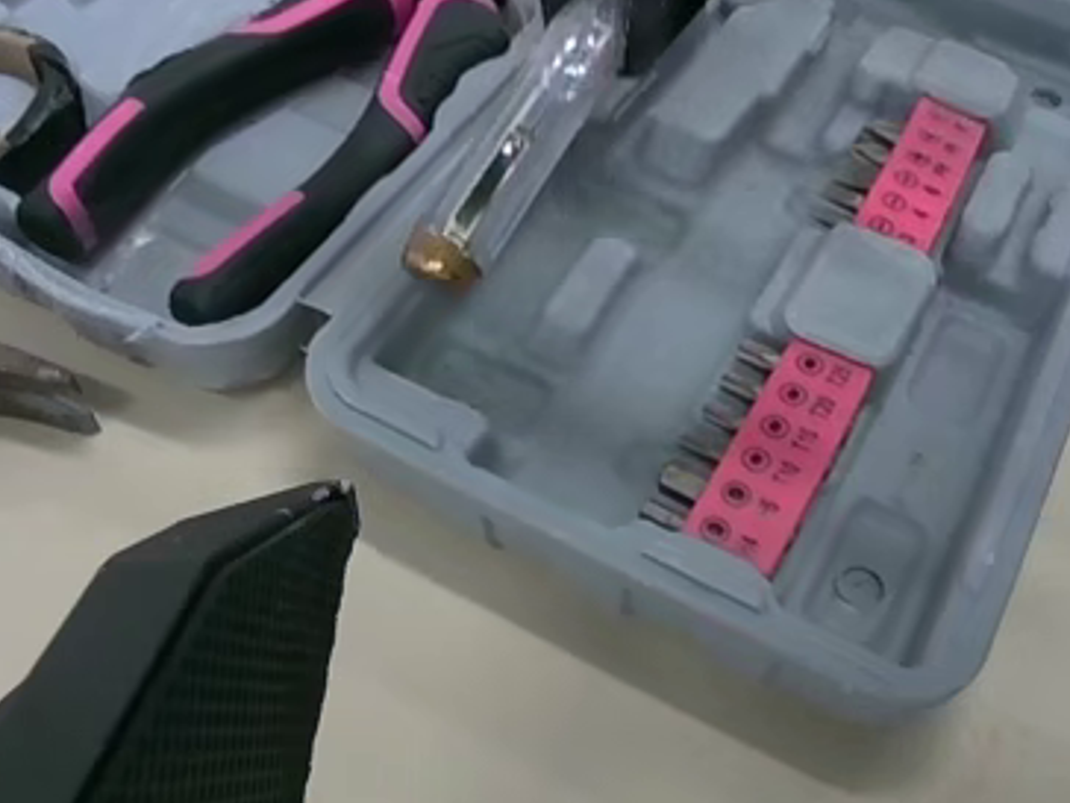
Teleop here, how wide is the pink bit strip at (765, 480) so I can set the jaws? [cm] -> Looks like 1.6 centimeters.
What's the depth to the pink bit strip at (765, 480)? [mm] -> Estimated at 187 millimeters.
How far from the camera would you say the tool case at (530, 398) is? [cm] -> That's 20.0 centimeters.
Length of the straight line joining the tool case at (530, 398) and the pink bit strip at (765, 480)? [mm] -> 44 millimeters
